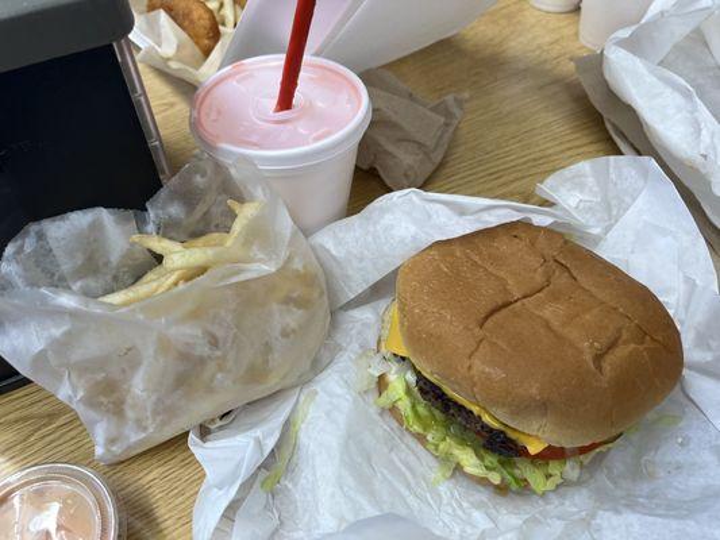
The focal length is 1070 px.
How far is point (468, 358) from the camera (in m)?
0.41
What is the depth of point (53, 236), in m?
0.40
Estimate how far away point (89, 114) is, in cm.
39.7
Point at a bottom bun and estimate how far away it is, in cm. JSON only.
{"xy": [423, 439], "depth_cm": 43.1}
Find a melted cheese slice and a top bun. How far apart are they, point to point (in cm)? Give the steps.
Melted cheese slice: at (477, 409), depth ≈ 41.7 cm
Top bun: at (538, 332), depth ≈ 40.9 cm
Offset across the image ≈ 3.8 cm
Depth offset = 41.7 - 40.9 = 0.8 cm
Straight-line distance = √(offset across the image² + depth offset²) = √(3.8² + 0.8²) = 3.9 cm
